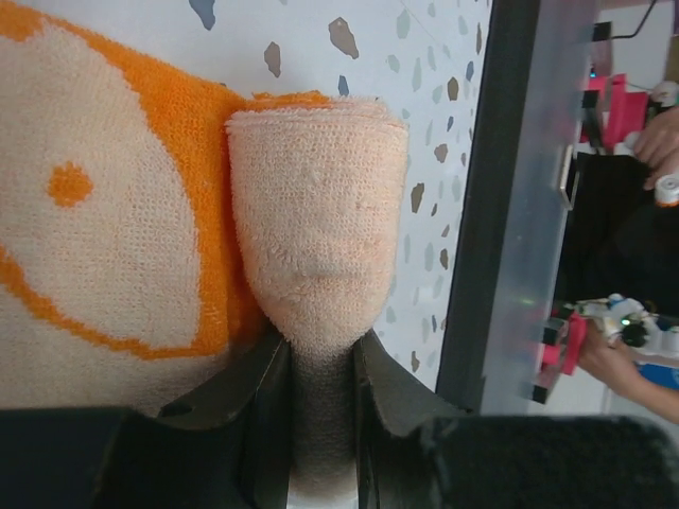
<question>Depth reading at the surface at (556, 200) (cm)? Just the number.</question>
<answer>63.3</answer>
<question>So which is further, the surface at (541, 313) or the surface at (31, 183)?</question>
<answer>surface at (541, 313)</answer>
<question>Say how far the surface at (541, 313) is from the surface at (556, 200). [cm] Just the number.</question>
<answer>18.4</answer>
